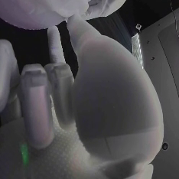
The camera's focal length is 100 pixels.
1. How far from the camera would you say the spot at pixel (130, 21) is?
2.56 m
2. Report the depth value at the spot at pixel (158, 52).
1.98 m
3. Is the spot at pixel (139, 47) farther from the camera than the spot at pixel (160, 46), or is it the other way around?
The spot at pixel (139, 47)
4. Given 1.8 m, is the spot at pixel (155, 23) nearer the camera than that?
Nope
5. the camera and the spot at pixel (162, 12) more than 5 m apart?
Nope
